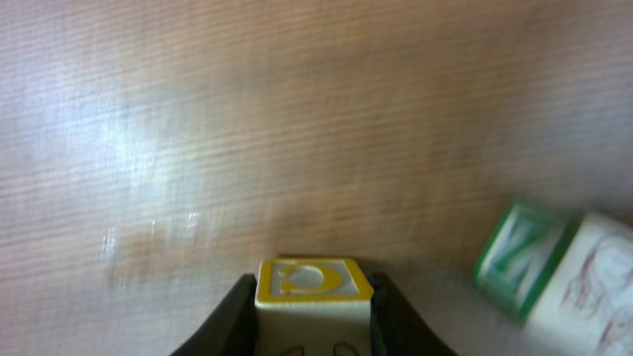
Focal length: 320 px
Input: I'm wondering how far the point at (x=247, y=29) is from the point at (x=380, y=151). Answer in millimetres. Answer in JSON.
Output: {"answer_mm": 59}
Input: What depth does the camera see the point at (x=380, y=151) at? Answer in millimetres. Answer in JSON.
Output: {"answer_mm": 106}
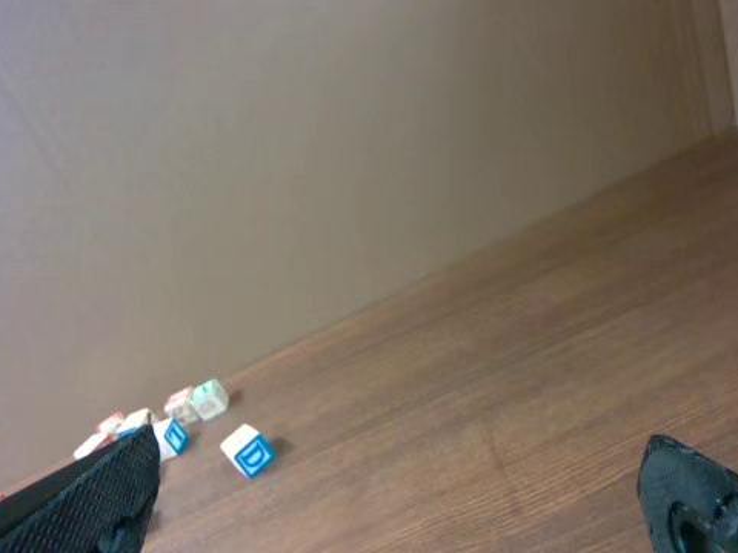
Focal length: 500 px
Input: I'm wondering how far the point at (x=388, y=443) is from the point at (x=666, y=180). Answer in millimetres. Answer in JSON.
Output: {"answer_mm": 469}
Input: What depth does the camera see the point at (x=666, y=180) at? Answer in millimetres. Answer in JSON.
Output: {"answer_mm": 588}
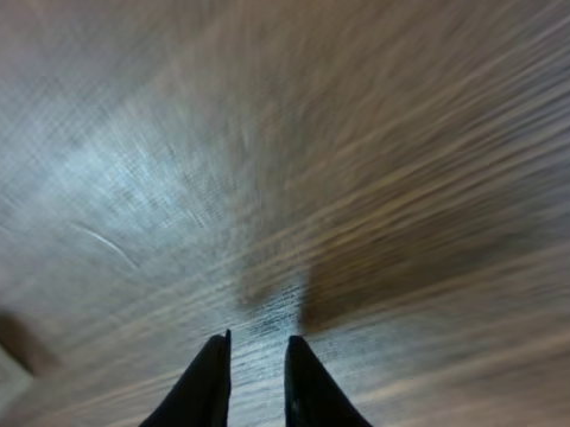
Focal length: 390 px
Input: I'm wondering how far the point at (x=392, y=343) is from the point at (x=329, y=29). Answer in millimetres. Answer in JSON.
Output: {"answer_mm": 71}
Input: What depth does the camera see the point at (x=105, y=27) at? Answer in millimetres. Answer in JSON.
Output: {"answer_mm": 79}
